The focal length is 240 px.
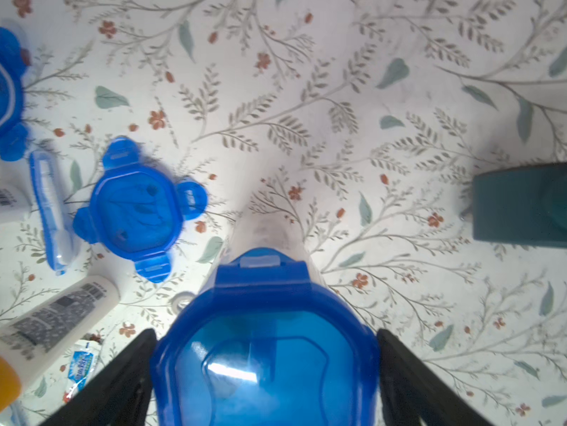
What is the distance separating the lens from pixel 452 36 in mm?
220

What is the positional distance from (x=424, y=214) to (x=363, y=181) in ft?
0.22

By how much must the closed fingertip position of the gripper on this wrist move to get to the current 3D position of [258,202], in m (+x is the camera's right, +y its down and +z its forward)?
(-0.018, -0.058, 0.134)

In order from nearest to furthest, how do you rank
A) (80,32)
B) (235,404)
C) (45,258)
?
(235,404), (80,32), (45,258)

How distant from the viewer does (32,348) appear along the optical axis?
0.476ft

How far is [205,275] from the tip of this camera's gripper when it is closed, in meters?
0.16

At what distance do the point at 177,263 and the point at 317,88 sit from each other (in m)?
0.21

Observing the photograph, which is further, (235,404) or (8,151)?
(8,151)

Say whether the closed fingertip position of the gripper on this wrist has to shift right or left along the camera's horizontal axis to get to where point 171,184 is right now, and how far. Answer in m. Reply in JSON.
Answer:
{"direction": "left", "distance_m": 0.099}

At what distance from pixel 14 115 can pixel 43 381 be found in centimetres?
25.7

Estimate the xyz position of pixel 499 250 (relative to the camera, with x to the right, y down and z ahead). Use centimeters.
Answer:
(21.5, 3.5, 25.5)

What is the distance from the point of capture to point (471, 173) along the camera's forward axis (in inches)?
9.45

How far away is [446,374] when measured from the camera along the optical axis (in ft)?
0.90

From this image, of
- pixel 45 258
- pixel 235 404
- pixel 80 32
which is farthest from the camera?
pixel 45 258

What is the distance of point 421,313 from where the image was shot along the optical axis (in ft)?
0.85

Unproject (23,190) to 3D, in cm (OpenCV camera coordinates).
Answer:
(-25.2, -2.0, 21.0)

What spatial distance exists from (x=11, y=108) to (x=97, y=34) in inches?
3.90

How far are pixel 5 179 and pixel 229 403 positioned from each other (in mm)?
294

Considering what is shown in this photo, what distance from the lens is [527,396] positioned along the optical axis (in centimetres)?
28.5

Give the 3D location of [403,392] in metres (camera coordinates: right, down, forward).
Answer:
(0.034, 0.047, 0.071)

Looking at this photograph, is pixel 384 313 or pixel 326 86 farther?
pixel 384 313

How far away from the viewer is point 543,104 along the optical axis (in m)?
0.23

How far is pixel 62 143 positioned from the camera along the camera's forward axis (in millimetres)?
207

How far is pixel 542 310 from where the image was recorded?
269mm

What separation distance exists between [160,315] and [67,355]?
4.37 inches

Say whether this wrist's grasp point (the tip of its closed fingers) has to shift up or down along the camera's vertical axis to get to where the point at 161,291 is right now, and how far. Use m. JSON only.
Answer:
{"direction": "down", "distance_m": 0.026}
